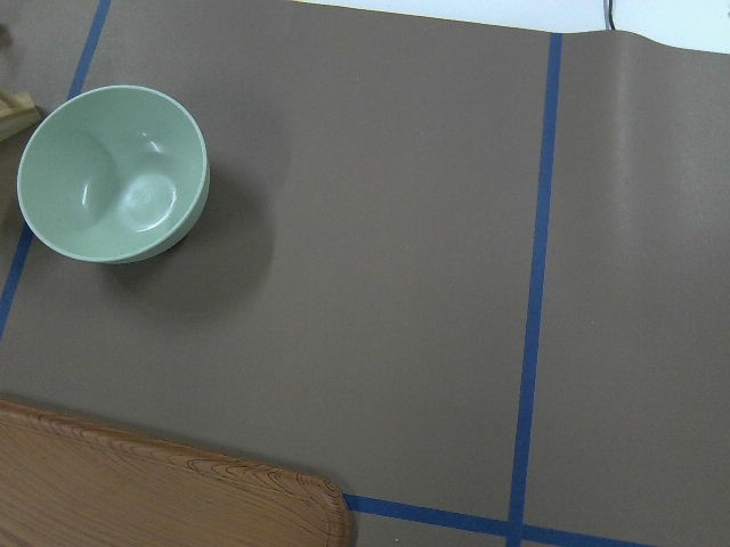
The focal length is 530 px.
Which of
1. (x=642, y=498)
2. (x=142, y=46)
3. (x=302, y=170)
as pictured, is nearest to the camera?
(x=642, y=498)

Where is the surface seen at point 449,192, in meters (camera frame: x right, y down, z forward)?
(0.067, -0.067, 0.422)

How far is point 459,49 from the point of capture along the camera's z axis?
0.46m

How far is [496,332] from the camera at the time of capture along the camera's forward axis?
1.292ft

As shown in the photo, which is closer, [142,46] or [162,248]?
[162,248]

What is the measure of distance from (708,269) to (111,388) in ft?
1.50

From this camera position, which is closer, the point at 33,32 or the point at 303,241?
the point at 303,241

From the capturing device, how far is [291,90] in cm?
44.9

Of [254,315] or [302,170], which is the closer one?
[254,315]

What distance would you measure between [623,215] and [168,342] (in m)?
0.36

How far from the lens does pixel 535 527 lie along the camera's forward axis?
1.183 feet

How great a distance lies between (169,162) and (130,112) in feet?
0.15

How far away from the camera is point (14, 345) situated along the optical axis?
0.40 metres

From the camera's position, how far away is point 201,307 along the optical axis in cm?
40.4

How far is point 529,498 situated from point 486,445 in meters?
0.04

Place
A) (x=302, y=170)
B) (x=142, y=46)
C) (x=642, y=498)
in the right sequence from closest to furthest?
(x=642, y=498)
(x=302, y=170)
(x=142, y=46)

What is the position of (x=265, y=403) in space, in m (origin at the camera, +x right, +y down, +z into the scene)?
(-0.073, 0.092, 0.385)

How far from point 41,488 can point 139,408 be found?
8.0 cm

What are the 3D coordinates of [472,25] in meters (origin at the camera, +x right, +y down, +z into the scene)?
(0.093, -0.219, 0.461)

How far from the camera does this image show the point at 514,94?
1.453 feet

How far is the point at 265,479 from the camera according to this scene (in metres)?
0.36

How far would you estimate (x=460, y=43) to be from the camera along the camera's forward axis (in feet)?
1.50

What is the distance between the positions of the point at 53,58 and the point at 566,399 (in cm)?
50.9
